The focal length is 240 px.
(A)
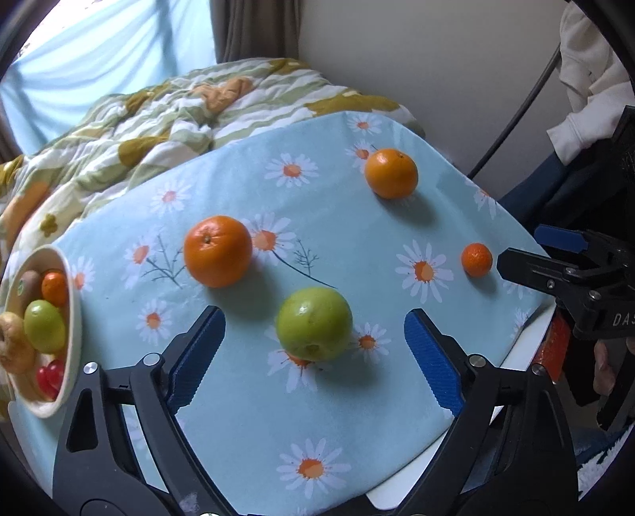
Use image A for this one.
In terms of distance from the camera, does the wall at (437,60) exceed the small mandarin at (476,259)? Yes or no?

Yes

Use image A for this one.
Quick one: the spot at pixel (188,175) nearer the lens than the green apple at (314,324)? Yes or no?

No

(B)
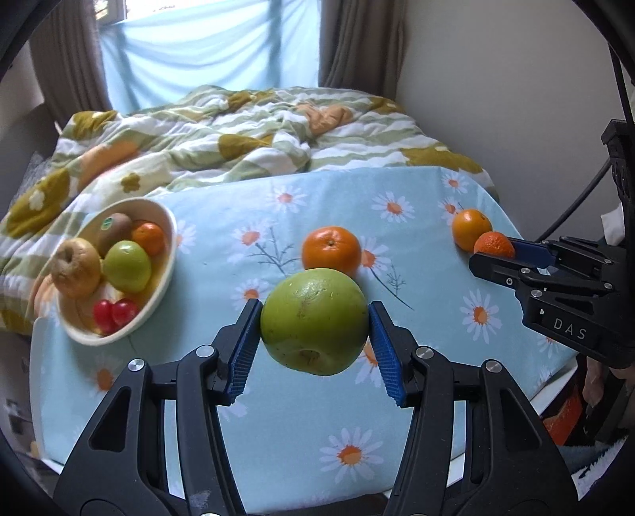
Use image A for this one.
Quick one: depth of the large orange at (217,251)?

Approx. 16.6 cm

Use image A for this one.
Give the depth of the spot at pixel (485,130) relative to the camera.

Approx. 53.5 cm

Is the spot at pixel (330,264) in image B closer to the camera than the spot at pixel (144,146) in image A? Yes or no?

Yes

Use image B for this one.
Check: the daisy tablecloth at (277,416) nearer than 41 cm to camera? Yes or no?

Yes

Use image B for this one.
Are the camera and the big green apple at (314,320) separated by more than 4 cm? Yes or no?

Yes

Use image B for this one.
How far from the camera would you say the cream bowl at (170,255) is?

Approx. 21.4 cm

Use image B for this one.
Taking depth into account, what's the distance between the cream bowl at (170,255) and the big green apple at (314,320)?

Approx. 19.0 cm

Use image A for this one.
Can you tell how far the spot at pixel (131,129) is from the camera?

Approx. 61.6 cm

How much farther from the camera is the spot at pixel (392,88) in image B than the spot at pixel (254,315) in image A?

97.8 cm

